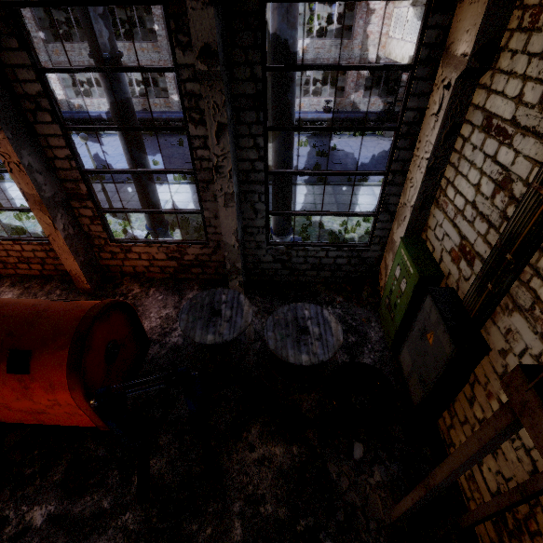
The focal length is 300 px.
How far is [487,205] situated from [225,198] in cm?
485

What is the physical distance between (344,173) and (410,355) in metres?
4.27

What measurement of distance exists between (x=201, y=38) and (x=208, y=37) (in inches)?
4.1

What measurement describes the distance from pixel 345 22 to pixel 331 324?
32.0 meters

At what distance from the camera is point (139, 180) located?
837 cm

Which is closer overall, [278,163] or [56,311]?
[56,311]

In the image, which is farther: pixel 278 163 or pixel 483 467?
pixel 278 163

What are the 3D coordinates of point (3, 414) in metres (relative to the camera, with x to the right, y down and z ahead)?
(-5.23, 2.80, 5.73)

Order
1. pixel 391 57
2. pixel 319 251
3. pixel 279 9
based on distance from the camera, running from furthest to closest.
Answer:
pixel 391 57 > pixel 319 251 > pixel 279 9

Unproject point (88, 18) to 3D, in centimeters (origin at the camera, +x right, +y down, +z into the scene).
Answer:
(-373, -517, 618)

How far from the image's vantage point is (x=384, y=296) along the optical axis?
7795 millimetres

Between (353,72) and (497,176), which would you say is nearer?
(497,176)

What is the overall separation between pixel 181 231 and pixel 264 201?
6015 mm

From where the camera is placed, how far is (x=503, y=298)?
4.31 metres

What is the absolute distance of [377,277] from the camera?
28.7 feet

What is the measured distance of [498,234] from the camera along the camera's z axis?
14.6 ft

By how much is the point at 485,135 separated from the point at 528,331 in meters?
3.11

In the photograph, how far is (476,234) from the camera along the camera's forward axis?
498 cm

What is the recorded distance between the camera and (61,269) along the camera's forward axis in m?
9.35

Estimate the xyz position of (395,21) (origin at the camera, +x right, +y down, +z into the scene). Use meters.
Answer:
(8.19, -16.50, 20.11)

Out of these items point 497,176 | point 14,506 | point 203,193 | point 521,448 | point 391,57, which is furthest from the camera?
point 391,57

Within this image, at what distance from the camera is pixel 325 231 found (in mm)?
12274

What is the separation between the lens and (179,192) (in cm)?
1522
